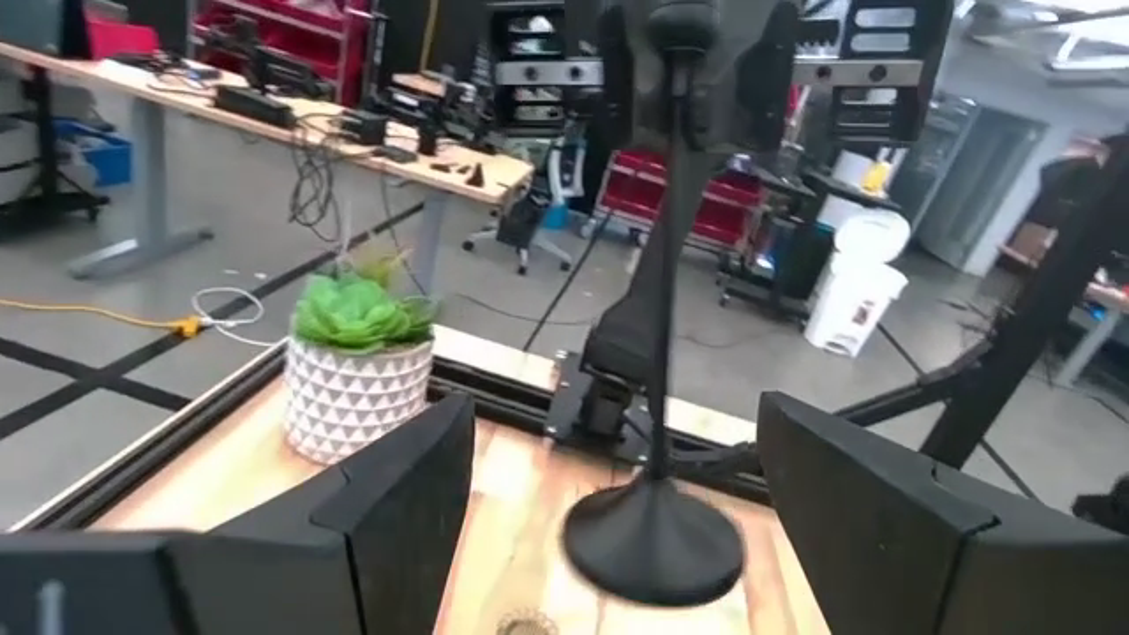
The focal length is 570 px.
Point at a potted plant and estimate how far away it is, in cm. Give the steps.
Pixel: (358, 350)
Endpoints: (286, 359), (431, 359)
Span in pixels = 431 - 286 = 145 px
Actual span ~ 12.6 cm
Distance from the camera = focal length * actual span / span in pixels = 570 * 12.6 / 145 = 49.5 cm
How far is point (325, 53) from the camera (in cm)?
465.6
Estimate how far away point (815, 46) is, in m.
0.227
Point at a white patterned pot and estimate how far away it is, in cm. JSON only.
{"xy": [358, 394], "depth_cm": 50.1}
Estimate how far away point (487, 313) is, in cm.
290.4
